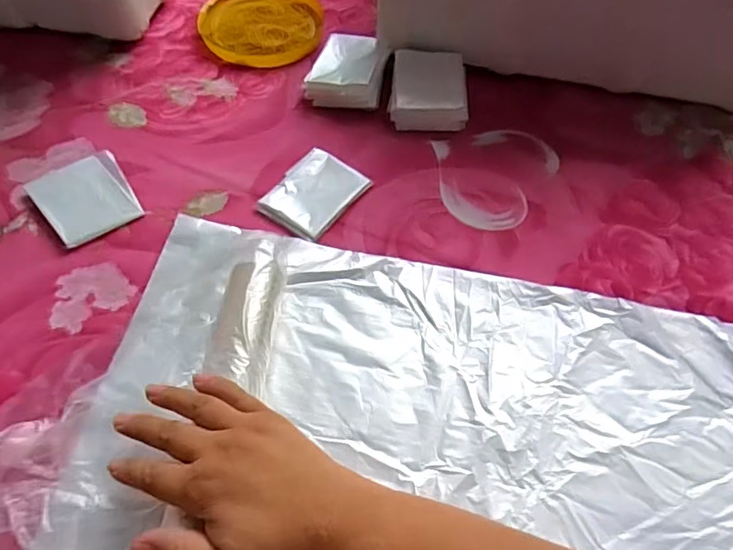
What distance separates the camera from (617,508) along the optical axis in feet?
1.125

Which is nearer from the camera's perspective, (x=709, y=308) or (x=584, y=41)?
(x=709, y=308)

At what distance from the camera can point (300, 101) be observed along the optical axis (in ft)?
1.752

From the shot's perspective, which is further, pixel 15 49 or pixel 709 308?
pixel 15 49

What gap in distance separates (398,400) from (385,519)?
11.6 cm

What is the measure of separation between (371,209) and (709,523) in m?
0.328

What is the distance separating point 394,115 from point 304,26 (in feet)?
0.559

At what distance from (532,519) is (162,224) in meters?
0.359

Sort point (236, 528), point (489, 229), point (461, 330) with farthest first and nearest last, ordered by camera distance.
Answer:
point (489, 229)
point (461, 330)
point (236, 528)

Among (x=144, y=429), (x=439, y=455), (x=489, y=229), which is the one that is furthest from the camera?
(x=489, y=229)

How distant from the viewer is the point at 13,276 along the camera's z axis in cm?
42.2

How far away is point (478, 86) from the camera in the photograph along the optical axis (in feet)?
1.777

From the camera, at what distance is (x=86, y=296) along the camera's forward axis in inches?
16.11

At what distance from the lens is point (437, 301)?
0.418m

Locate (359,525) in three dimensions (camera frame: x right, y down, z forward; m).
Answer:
(-0.003, 0.124, 0.268)

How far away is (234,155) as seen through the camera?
0.501m

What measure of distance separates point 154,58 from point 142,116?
85 millimetres

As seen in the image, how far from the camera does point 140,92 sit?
0.531 meters

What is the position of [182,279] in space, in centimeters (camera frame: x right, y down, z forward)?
(-14.0, 0.3, 41.1)

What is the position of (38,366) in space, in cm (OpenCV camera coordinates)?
(-23.2, 6.5, 38.1)

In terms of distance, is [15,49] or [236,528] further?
[15,49]

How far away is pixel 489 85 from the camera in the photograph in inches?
21.43

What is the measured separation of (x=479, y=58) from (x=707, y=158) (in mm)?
236
